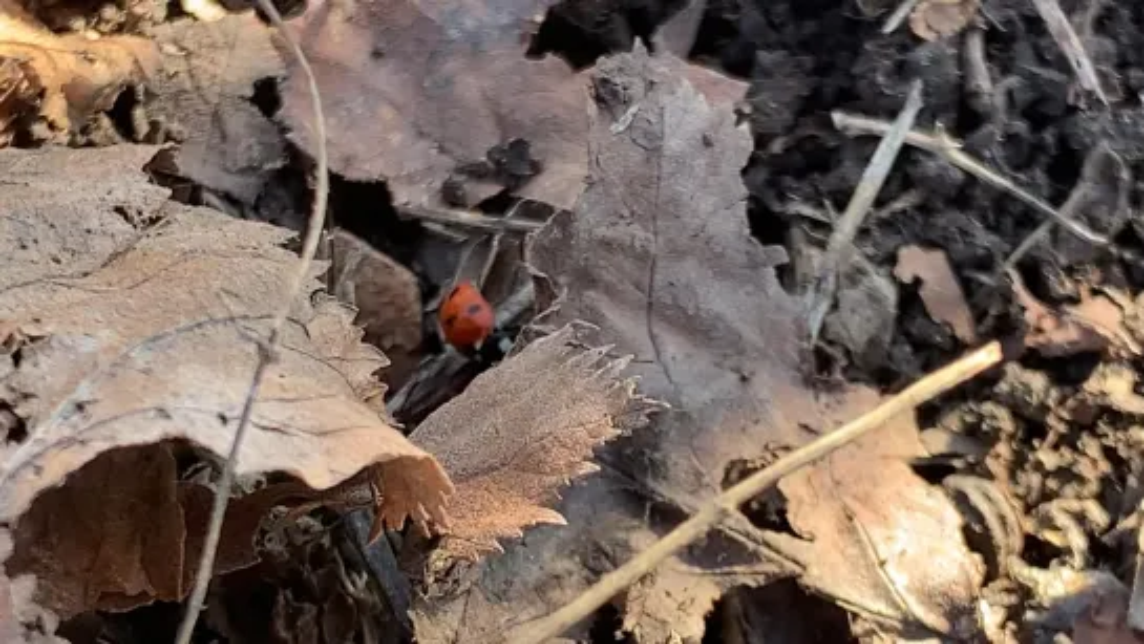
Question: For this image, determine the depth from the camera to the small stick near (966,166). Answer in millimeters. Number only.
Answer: 211

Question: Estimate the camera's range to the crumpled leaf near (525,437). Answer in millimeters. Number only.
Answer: 183

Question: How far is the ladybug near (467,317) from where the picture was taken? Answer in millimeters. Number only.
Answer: 200

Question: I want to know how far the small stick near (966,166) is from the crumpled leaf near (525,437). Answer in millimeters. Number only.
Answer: 62

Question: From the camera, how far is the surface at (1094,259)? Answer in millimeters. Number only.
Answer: 208

